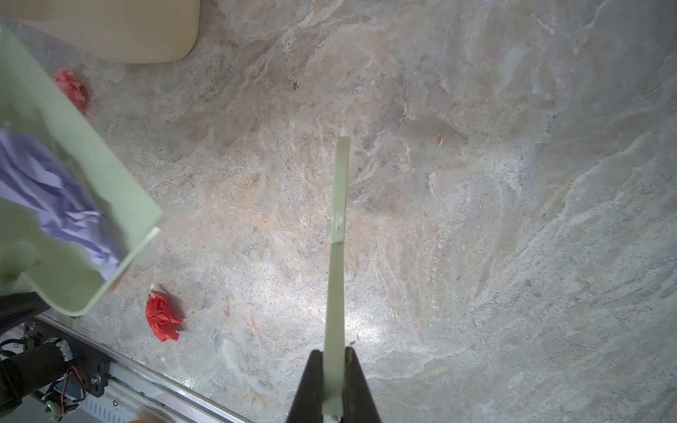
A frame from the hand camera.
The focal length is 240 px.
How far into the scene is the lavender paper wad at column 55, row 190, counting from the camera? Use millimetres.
128 millimetres
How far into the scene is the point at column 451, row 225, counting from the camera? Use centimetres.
25.7 centimetres
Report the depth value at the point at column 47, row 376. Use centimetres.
38.6 centimetres
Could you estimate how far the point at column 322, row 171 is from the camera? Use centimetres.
28.9 centimetres
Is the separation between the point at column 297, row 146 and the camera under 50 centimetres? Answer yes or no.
yes
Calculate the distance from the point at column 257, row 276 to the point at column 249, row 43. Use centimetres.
28.0 centimetres
